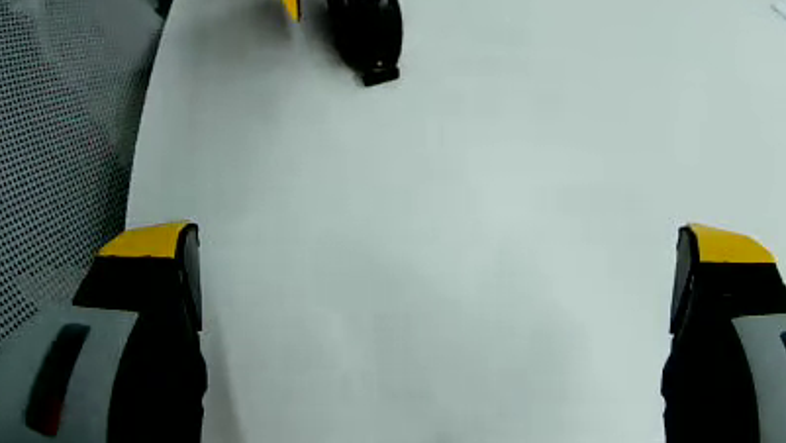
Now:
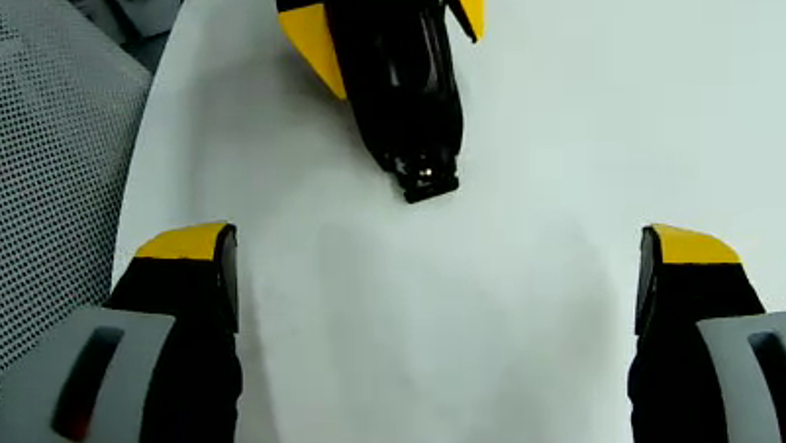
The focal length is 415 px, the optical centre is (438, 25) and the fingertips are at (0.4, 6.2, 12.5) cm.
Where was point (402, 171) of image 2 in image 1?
[357, 64]
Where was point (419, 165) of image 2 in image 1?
[374, 58]
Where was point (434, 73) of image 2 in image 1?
out of view
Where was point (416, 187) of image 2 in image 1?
[371, 72]
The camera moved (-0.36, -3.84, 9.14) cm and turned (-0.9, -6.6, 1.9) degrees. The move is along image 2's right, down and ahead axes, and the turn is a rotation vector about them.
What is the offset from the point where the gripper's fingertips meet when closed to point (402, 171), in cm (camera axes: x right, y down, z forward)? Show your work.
Same point in image 1: (357, 64)
Lens distortion: small
Corrected for the turn = (357, 64) rotated by (0.9, 6.6, -1.9) degrees = (407, 59)
Disparity in y = 59 - 171 = -112 px
Pixels from centre = 59 - 25 = 34 px
Depth = (focal length * move down - pixels from centre * move ahead) / disparity = (415 * (-3.84) - 34 * 9.14) / (-112) = (-1593.6 - 310.76) / (-112) = -1904.36 / (-112) = 17.0 cm
Right of the camera: about -1.5 cm
Down from the camera: about 6.3 cm
Offset = (right, down, depth) - fingertips = (-1.5, 6.3, 17.0) - (0.4, 6.2, 12.5) = (-1.9, 0.1, 4.5) cm
Would closing now pinch that exact spot? no
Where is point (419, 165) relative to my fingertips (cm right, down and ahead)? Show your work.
Same point in image 1: (374, 58)
Lens distortion: small
Corrected for the turn = (374, 58) rotated by (0.9, 6.6, -1.9) degrees = (423, 52)
Disparity in y = 52 - 165 = -113 px
Pixels from centre = 52 - 25 = 27 px
Depth = (focal length * move down - pixels from centre * move ahead) / disparity = (415 * (-3.84) - 27 * 9.14) / (-113) = (-1593.6 - 246.78) / (-113) = -1840.38 / (-113) = 16.3 cm
Right of the camera: about -0.8 cm
Down from the camera: about 5.7 cm
Offset = (right, down, depth) - fingertips = (-0.8, 5.7, 16.3) - (0.4, 6.2, 12.5) = (-1.2, -0.5, 3.8) cm
Would closing now pinch that exact spot? no
